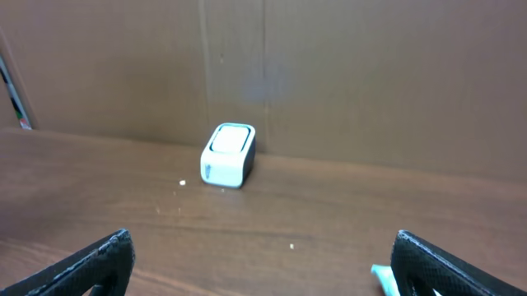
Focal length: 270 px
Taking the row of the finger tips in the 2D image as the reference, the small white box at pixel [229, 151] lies above it.
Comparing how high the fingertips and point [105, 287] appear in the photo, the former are higher.
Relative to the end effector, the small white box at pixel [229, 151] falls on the left.
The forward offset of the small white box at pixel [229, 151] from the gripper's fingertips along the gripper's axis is 403mm.
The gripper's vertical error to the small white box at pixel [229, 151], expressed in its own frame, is 156mm down.
